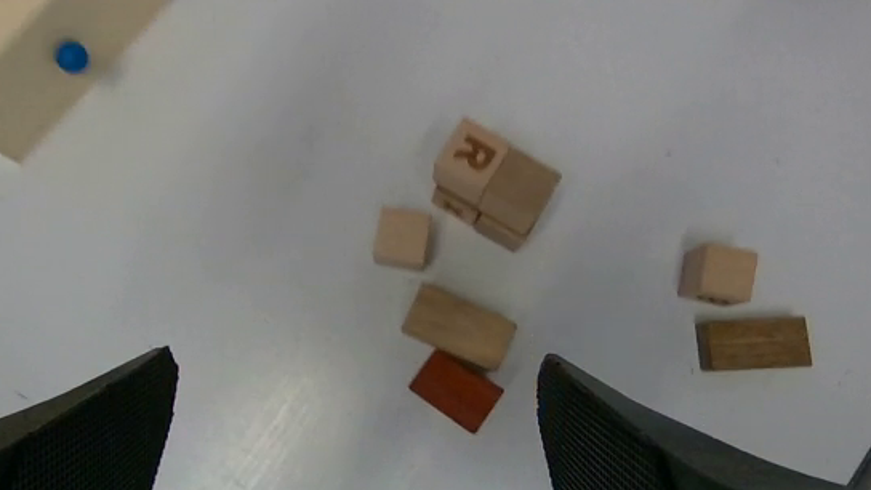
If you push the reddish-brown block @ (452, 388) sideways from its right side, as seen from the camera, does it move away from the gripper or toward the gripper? toward the gripper
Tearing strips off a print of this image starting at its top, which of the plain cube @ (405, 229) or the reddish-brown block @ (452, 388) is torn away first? the plain cube
